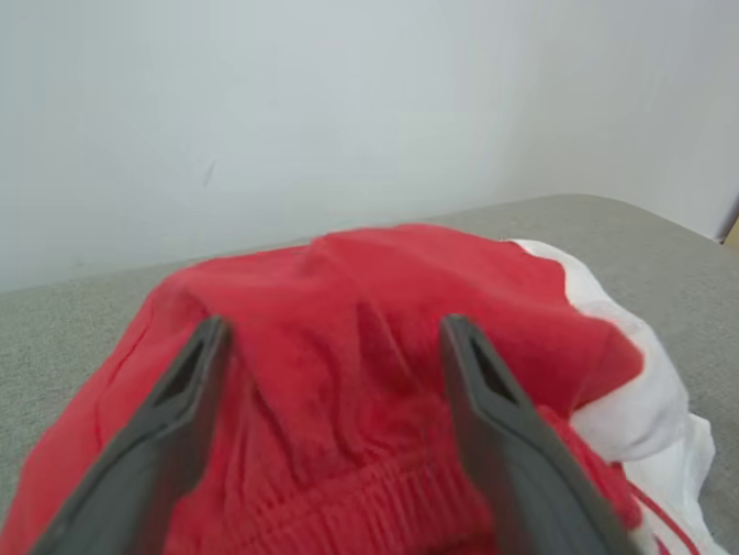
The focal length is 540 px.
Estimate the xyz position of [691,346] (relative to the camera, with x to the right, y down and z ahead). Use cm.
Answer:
(19.8, 4.3, 34.8)

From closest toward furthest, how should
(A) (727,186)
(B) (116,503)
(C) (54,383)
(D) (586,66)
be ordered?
(B) (116,503), (C) (54,383), (D) (586,66), (A) (727,186)

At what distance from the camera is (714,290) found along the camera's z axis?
17.28 inches

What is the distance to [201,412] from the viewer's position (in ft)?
0.273

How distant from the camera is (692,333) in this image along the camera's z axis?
14.37 inches

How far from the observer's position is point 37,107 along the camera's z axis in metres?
0.364

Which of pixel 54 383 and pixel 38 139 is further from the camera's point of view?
pixel 38 139

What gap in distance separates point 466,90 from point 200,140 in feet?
1.019

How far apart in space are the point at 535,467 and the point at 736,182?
4.534 ft

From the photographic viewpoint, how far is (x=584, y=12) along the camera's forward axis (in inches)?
26.09

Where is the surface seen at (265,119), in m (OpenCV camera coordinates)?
(-0.096, -0.143, 0.480)

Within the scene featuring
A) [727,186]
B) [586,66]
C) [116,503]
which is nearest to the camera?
[116,503]

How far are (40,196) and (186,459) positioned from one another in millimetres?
396

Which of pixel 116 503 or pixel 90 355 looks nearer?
pixel 116 503

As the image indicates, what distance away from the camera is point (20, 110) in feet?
1.173

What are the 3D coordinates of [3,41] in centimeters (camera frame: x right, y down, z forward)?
(-24.4, -15.8, 33.3)

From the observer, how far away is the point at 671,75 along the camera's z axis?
0.842 meters

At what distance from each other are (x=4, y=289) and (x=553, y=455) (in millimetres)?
461

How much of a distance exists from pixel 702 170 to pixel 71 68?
3.594ft

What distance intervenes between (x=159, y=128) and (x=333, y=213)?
209 millimetres

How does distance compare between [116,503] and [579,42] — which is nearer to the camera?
[116,503]

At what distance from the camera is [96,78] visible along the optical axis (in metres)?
0.380

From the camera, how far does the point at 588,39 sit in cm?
69.0
